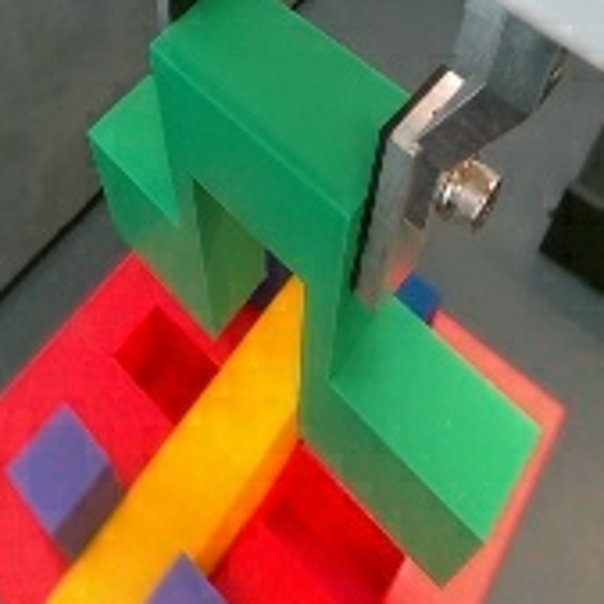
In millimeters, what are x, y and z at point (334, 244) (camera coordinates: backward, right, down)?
(-130, 7, -10)

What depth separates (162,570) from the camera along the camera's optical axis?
0.224 metres

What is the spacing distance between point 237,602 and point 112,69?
313 mm

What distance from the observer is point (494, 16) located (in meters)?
0.092

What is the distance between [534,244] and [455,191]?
330 mm

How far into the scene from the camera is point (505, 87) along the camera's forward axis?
96mm

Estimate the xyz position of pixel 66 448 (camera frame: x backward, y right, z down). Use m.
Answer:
(-0.216, -0.094, 0.044)

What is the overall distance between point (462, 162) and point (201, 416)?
17.4 centimetres

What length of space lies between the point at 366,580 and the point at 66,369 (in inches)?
7.07

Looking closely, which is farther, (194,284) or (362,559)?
(362,559)

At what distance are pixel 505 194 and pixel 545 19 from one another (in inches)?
15.39

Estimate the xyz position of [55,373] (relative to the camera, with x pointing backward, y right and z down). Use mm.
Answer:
(-291, -133, 29)

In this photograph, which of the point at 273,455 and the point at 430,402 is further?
the point at 273,455

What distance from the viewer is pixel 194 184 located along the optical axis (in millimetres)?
169

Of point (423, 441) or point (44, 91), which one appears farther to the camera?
point (44, 91)

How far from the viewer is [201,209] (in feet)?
0.585

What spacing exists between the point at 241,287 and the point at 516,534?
0.198m

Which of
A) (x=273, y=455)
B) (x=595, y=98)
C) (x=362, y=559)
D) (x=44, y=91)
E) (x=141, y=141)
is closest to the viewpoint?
(x=141, y=141)

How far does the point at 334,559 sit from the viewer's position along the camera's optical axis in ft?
0.993

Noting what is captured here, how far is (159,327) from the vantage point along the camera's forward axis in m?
0.325

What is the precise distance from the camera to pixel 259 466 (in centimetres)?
24.9

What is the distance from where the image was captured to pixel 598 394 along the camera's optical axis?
36.2 centimetres

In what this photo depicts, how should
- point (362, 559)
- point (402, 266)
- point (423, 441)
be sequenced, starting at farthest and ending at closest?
point (362, 559), point (423, 441), point (402, 266)
